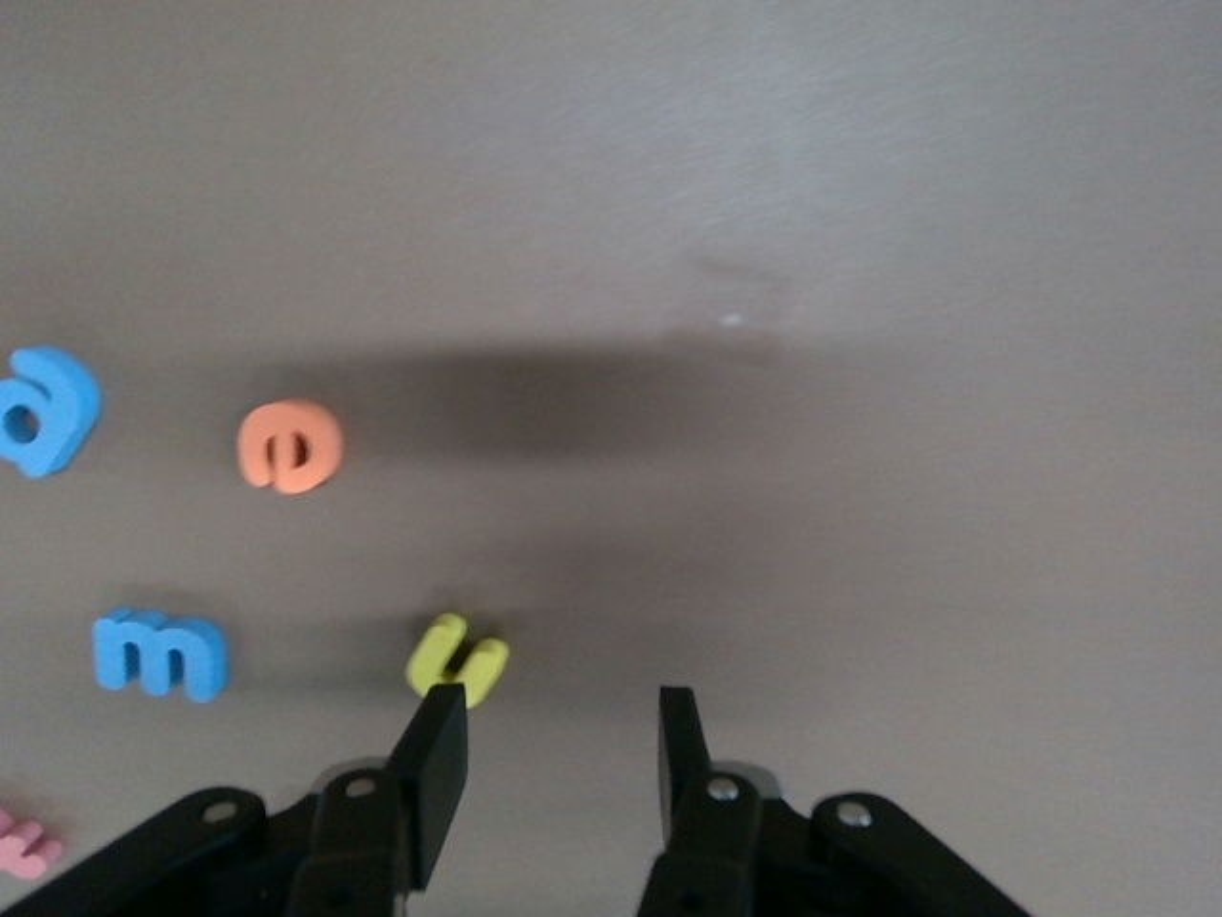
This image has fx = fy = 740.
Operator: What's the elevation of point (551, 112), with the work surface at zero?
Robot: 0.0 cm
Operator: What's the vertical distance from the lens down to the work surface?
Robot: 19.6 cm
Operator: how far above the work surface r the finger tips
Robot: 5.5 cm
